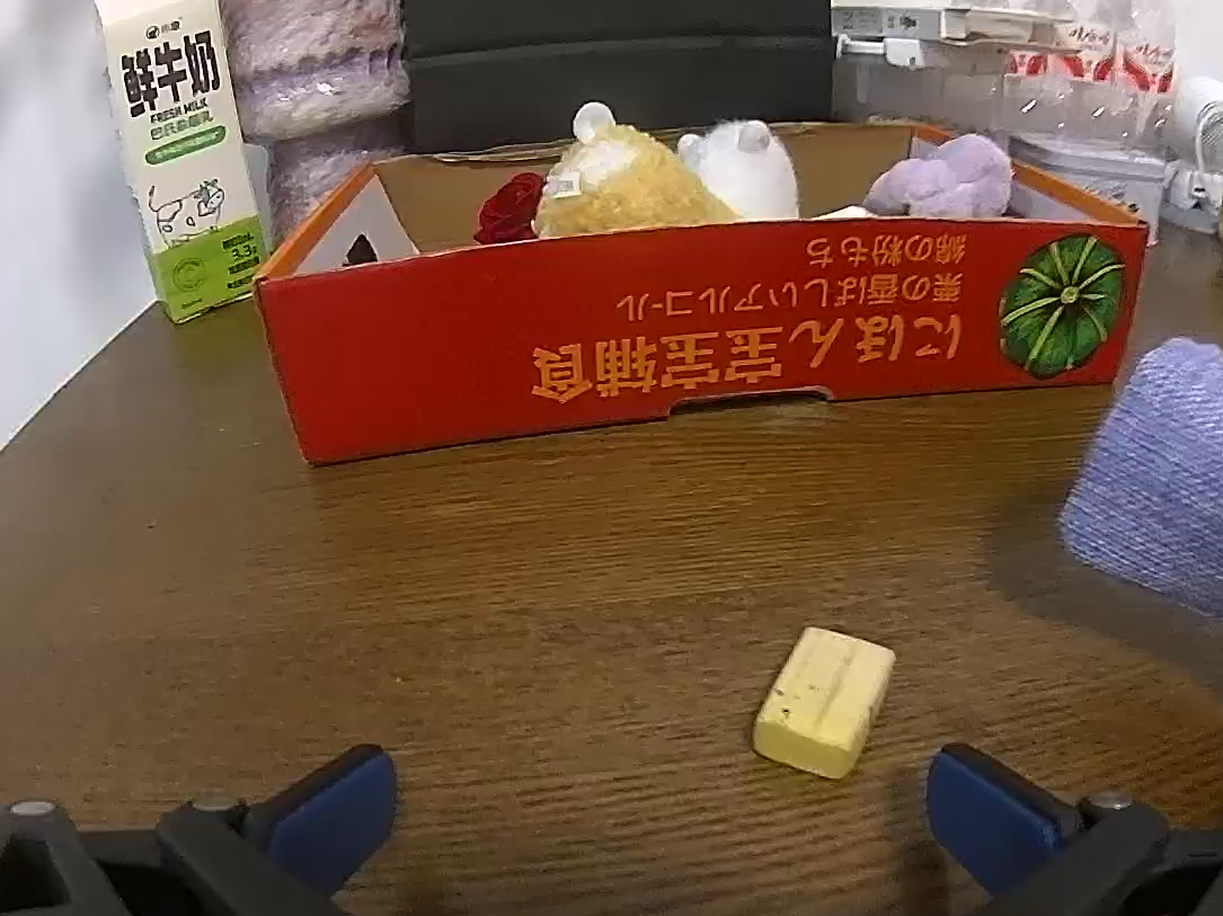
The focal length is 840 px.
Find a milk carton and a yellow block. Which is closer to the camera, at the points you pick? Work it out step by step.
Milk carton: at (157, 9), depth: about 34.3 cm
Yellow block: at (814, 721), depth: about 16.7 cm
Depths: 16.7 < 34.3
Answer: yellow block
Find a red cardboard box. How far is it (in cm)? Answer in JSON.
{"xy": [444, 340], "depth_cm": 26.2}
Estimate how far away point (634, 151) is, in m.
0.261
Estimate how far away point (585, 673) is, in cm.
19.9
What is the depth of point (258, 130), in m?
0.424
